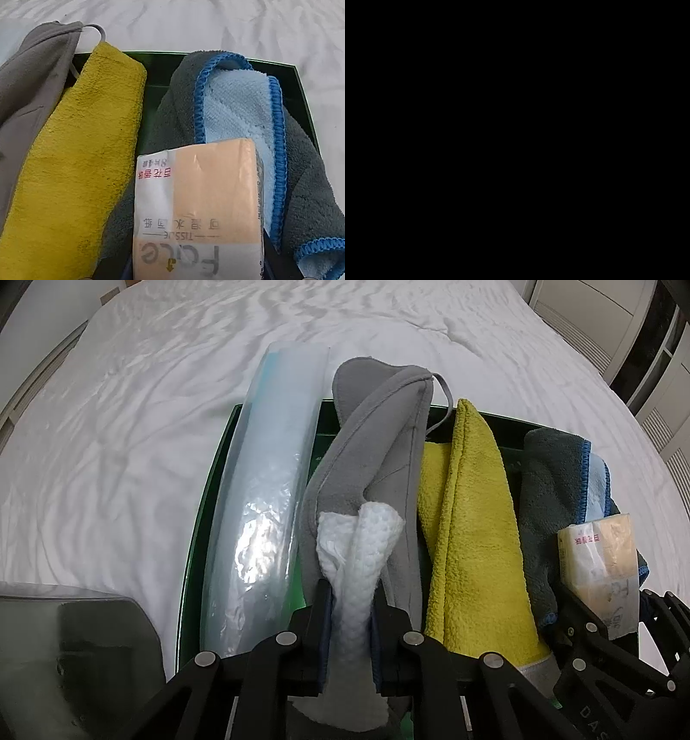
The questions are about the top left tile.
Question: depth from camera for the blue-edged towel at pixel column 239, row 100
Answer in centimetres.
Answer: about 12.0 cm

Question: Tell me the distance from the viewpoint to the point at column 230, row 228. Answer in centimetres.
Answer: about 7.7 cm

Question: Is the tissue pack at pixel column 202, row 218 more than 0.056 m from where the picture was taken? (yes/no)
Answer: yes

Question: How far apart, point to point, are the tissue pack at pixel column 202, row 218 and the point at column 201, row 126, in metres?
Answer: about 0.045 m

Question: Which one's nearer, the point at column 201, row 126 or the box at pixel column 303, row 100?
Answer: the point at column 201, row 126

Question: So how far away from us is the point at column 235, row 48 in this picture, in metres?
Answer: about 0.198 m

